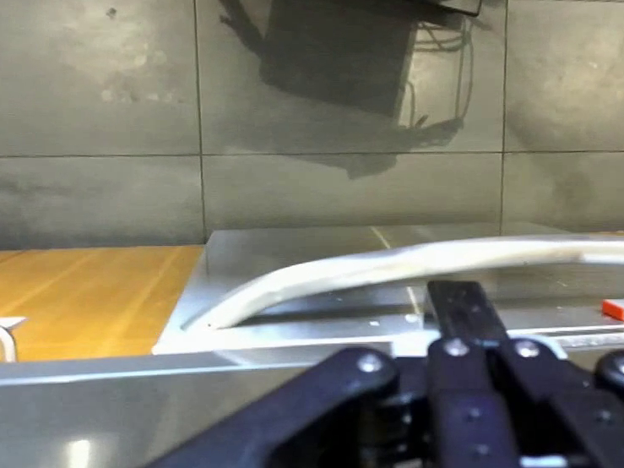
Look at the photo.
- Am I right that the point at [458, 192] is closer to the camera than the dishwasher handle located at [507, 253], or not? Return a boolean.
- false
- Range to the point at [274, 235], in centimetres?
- 100.9 centimetres, roughly.
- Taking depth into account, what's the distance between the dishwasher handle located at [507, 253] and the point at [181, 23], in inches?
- Roughly 32.9 inches.
